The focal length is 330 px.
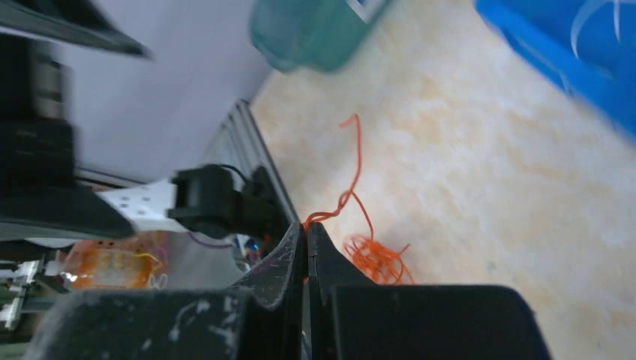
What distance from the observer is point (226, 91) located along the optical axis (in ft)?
2.235

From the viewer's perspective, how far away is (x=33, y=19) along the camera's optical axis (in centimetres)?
12.9

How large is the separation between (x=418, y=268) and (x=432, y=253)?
0.80 inches

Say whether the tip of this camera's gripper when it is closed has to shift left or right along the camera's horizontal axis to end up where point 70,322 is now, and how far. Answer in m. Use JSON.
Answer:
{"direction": "left", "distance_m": 0.020}

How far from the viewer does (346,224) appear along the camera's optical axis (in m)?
0.405

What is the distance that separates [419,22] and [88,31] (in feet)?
1.225

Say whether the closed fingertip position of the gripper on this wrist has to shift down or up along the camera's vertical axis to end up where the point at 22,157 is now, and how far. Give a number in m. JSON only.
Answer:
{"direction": "up", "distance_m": 0.035}

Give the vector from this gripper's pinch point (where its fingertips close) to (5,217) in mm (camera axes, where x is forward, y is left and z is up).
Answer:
(11, 152, 3)

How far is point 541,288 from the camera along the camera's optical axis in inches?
9.74

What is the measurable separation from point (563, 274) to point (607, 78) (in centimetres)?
14.0

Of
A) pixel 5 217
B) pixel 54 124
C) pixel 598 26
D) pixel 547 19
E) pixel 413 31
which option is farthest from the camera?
pixel 413 31

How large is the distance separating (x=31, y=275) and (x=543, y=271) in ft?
9.776

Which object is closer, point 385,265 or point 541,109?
point 541,109

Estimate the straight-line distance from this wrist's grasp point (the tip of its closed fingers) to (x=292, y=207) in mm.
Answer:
341

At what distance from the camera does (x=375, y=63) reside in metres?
0.438

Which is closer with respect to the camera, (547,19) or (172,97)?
(547,19)

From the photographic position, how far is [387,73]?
0.417 metres

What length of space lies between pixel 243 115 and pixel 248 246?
0.287m

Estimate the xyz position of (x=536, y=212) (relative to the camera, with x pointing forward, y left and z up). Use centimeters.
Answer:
(26.2, -17.8, -2.5)

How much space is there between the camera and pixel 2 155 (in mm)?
178

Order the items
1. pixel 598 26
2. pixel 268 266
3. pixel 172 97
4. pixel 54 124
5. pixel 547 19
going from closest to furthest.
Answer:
pixel 268 266 → pixel 54 124 → pixel 598 26 → pixel 547 19 → pixel 172 97

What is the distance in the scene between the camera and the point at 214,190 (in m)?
0.419

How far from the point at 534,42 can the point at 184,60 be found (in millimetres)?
568

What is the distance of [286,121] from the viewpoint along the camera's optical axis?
1.830 ft

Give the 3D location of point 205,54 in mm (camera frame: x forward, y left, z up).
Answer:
(615, 214, 244)

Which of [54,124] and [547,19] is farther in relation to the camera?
[547,19]

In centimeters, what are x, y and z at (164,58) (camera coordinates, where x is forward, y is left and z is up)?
(59.2, 28.3, 22.7)
